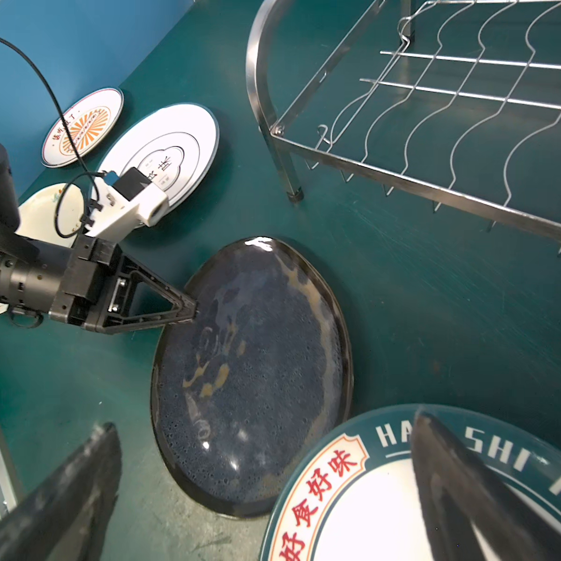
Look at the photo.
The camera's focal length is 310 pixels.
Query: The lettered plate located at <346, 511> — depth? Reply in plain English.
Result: The lettered plate located at <346, 511> is at a depth of 193 mm.
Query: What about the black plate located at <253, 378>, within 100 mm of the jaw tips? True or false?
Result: False
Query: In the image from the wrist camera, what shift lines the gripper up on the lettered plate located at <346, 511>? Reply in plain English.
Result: Before approaching the lettered plate located at <346, 511>, the arm must first move 55 mm right and 125 mm down.
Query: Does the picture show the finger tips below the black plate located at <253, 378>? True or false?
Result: True.
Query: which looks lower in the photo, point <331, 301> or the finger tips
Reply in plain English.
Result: The finger tips are lower in the photo.
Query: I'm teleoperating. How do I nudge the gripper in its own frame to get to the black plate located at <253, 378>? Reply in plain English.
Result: The TCP reaches the black plate located at <253, 378> after a tool-frame translation of 3 mm left, 107 mm down and 129 mm forward.
